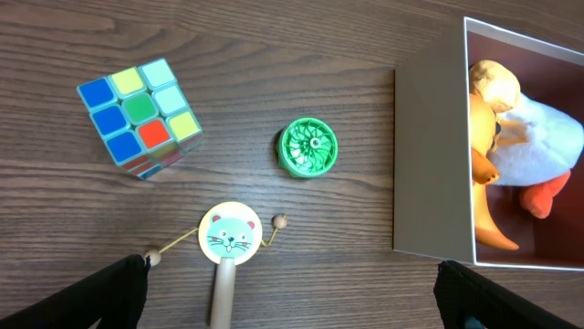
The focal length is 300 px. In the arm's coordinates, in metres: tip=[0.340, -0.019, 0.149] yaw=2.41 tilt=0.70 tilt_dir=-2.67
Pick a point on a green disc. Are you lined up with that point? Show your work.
Green disc: pixel (307, 143)
Spot straight below the gripper: (237, 240)
Offset right in the image ≈ 0.053 m
Offset up in the image ≈ 0.081 m
Image right, in the arm's axes = (cos(yaw), sin(yaw)) = (cos(2.41), sin(2.41)) = (-0.744, 0.668)
Image up, in the arm's axes = (-sin(yaw), cos(yaw)) = (-0.668, -0.744)
Move = offset right × image right + offset up × image up = 0.053 × (-0.744, 0.668) + 0.081 × (-0.668, -0.744) = (-0.094, -0.025) m
Goal = tip + move = (0.340, -0.019) + (-0.094, -0.025) = (0.246, -0.044) m
Length of the move = √((-0.094)² + (-0.025)²) = 0.097 m
Lined up (within 0.02 m)? 0.097 ≥ 0.02, so no
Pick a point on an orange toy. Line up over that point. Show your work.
Orange toy: pixel (489, 236)
Spot straight below the gripper: (237, 240)
Offset right in the image ≈ 0.207 m
Offset up in the image ≈ 0.004 m
Image right, in the arm's axes = (cos(yaw), sin(yaw)) = (cos(2.41), sin(2.41)) = (-0.744, 0.668)
Image up, in the arm's axes = (-sin(yaw), cos(yaw)) = (-0.668, -0.744)
Move = offset right × image right + offset up × image up = 0.207 × (-0.744, 0.668) + 0.004 × (-0.668, -0.744) = (-0.157, 0.135) m
Goal = tip + move = (0.340, -0.019) + (-0.157, 0.135) = (0.183, 0.116) m
Length of the move = √((-0.157)² + 0.135²) = 0.207 m
Lined up before moving (within 0.02 m)? 0.207 ≥ 0.02, so no
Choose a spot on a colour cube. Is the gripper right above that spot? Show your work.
Colour cube: pixel (142, 117)
Spot straight below the gripper: (237, 240)
Offset right in the image ≈ -0.069 m
Offset up in the image ≈ 0.079 m
Image right, in the arm's axes = (cos(yaw), sin(yaw)) = (cos(2.41), sin(2.41)) = (-0.744, 0.668)
Image up, in the arm's axes = (-sin(yaw), cos(yaw)) = (-0.668, -0.744)
Move = offset right × image right + offset up × image up = -0.069 × (-0.744, 0.668) + 0.079 × (-0.668, -0.744) = (-0.001, -0.105) m
Goal = tip + move = (0.340, -0.019) + (-0.001, -0.105) = (0.339, -0.124) m
Length of the move = √((-0.001)² + (-0.105)²) = 0.105 m
Lined up (within 0.02 m)? 0.105 ≥ 0.02, so no
